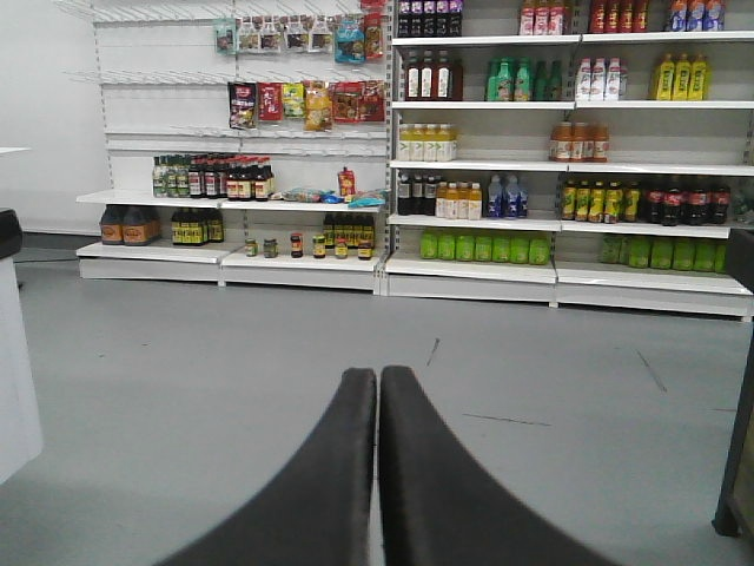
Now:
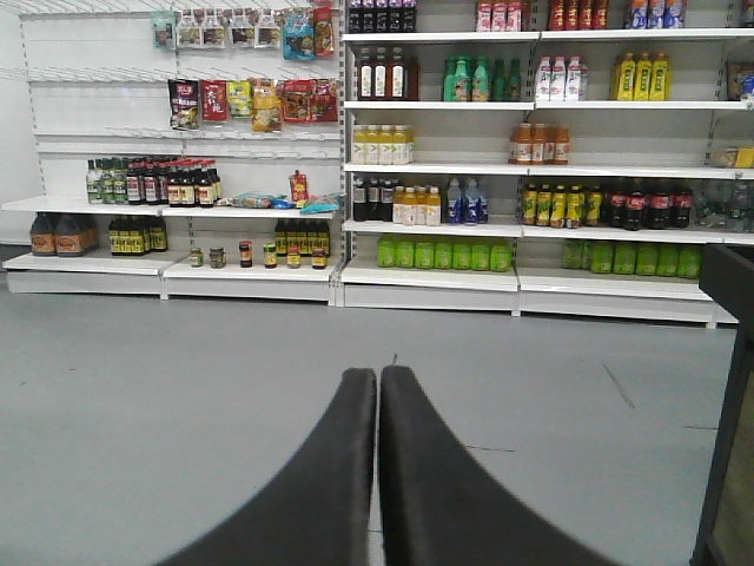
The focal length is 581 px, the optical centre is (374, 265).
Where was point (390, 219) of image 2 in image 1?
[433, 214]
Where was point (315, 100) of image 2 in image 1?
[363, 101]
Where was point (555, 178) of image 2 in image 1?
[594, 175]
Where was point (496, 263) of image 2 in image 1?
[535, 256]
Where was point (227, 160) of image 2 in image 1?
[281, 158]
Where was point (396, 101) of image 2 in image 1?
[441, 102]
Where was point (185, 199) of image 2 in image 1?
[242, 193]
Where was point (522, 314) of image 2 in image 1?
[559, 305]
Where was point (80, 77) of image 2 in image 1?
[148, 80]
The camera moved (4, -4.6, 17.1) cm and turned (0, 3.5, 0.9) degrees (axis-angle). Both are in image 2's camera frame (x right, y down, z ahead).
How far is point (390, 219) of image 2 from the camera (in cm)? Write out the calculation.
Same point in image 1: (433, 214)
Lens distortion: small
Without the rotation = (433, 214) rotated by (0, -3.5, -0.9) degrees = (397, 214)
Parallax in x = 397 - 390 = 7 px, too small to triangulate
Depth by eye ~ 290.9 cm
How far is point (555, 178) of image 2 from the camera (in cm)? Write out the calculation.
Same point in image 1: (594, 175)
Lens distortion: small
Without the rotation = (594, 175) rotated by (0, -3.5, -0.9) degrees = (553, 174)
Parallax in y = 174 - 178 = -4 px, too small to triangulate
Depth by eye ~ 288.5 cm
